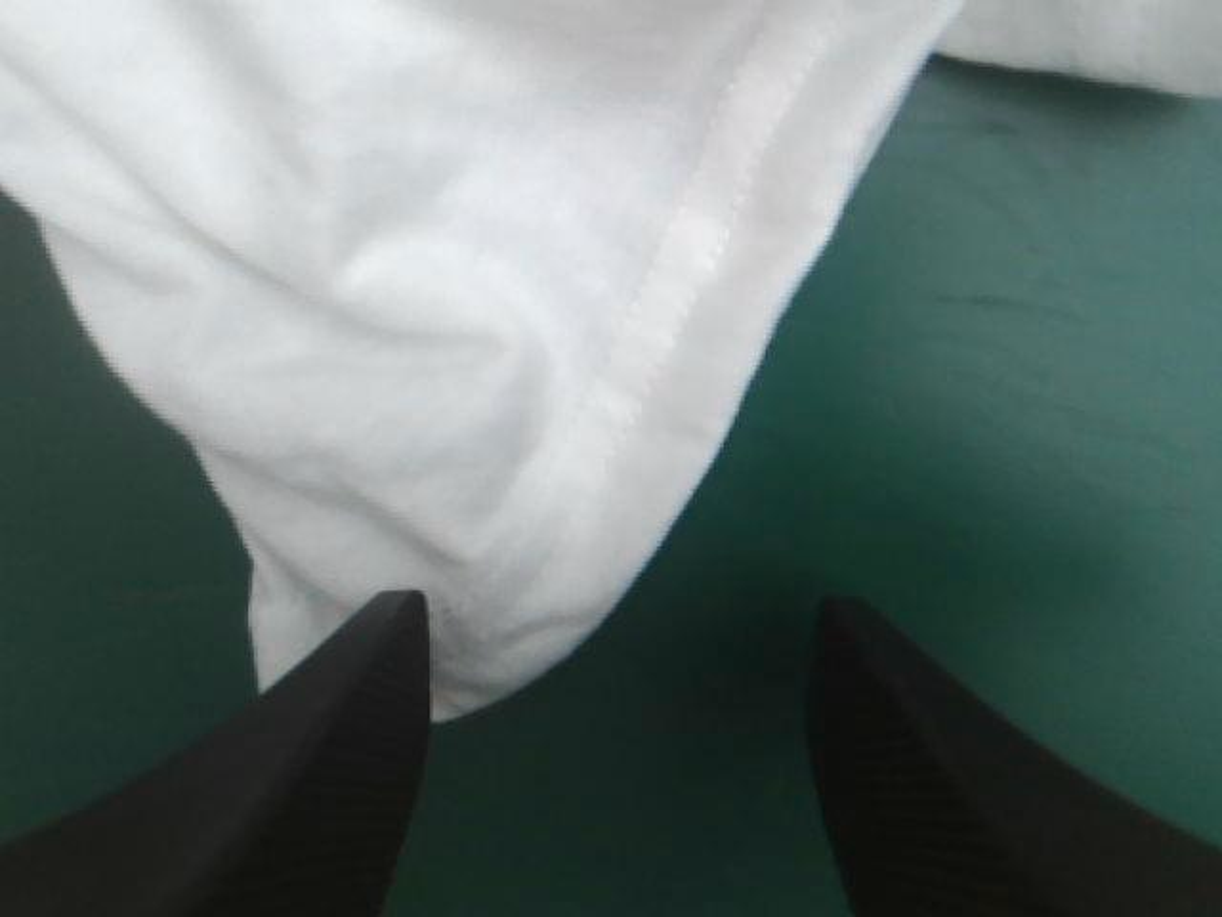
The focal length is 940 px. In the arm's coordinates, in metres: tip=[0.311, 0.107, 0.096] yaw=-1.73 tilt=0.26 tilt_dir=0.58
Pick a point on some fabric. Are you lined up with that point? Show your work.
Fabric: at (447, 266)
Spot straight below the gripper: (633, 624)
Gap right in the picture: about -0.024 m
Gap up in the picture: about 0.050 m
Picture right, in the arm's axes = (cos(yaw), sin(yaw)) = (cos(-1.73), sin(-1.73)) = (-0.159, -0.987)
Picture up, in the arm's axes = (-sin(yaw), cos(yaw)) = (0.987, -0.159)
Move = gap right * picture right + gap up * picture up = -0.024 * (-0.159, -0.987) + 0.050 * (0.987, -0.159) = (0.053, 0.016) m
Target = tip + move = (0.311, 0.107) + (0.053, 0.016) = (0.364, 0.123) m
Length of the move = sqrt(0.053^2 + 0.016^2) = 0.055 m
Lined up (within 0.02 m)? 0.055 >= 0.02, so no
